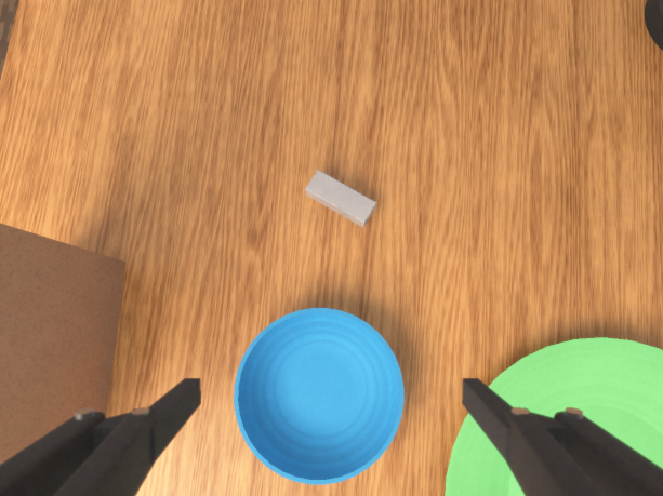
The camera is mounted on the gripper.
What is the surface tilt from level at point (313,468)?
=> 59°
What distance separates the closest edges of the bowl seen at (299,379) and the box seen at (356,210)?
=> 70 millimeters
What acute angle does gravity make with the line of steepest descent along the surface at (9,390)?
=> 0°
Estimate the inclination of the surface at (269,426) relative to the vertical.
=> 46°
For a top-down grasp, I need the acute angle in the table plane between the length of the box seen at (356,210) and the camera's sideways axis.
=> 31°
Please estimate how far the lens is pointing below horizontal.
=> 79°
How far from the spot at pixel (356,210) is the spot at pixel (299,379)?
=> 135 millimeters
